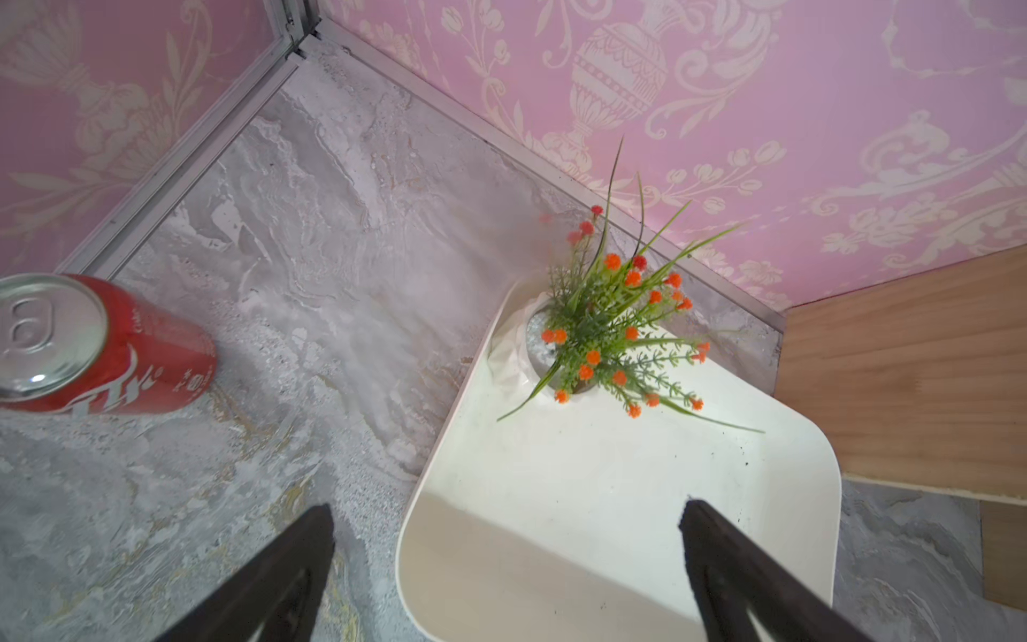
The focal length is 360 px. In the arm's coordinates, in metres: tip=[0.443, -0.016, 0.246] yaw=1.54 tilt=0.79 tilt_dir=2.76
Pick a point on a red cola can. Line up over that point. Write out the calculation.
Red cola can: at (94, 351)
Spot straight below the gripper: (421, 451)
Gap right in the picture ≈ -0.164 m
Gap up in the picture ≈ 0.054 m
Picture right, in the arm's axes = (cos(yaw), sin(yaw)) = (cos(1.54), sin(1.54)) = (0.031, 1.000)
Picture up, in the arm's axes = (-sin(yaw), cos(yaw)) = (-1.000, 0.031)
Move = gap right · picture right + gap up · picture up = -0.164 · (0.031, 1.000) + 0.054 · (-1.000, 0.031) = (-0.059, -0.162) m
Goal = tip + move = (0.443, -0.016) + (-0.059, -0.162) = (0.384, -0.178) m
Length of the move = √((-0.059)² + (-0.162)²) = 0.172 m
Already lined up (within 0.02 m)? 0.172 ≥ 0.02, so no
